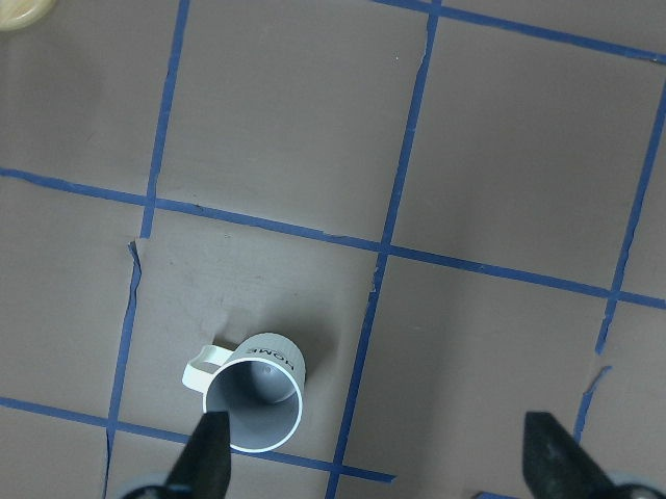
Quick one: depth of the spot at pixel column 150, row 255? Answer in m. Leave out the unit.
0.495

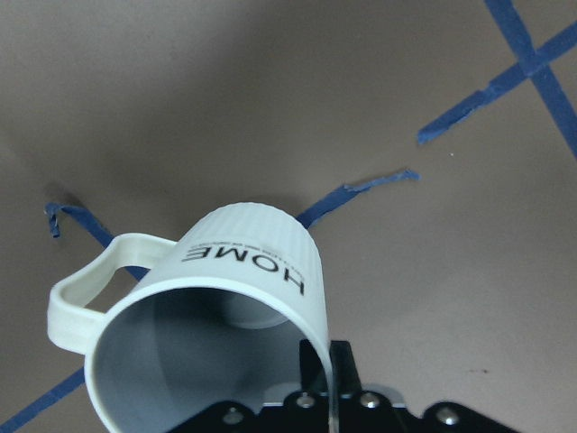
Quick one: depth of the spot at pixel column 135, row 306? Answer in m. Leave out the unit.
0.165

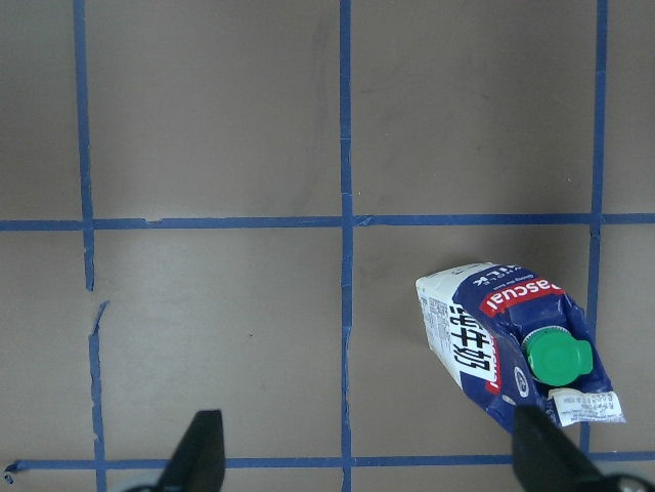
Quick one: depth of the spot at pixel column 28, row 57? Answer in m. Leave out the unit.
0.435

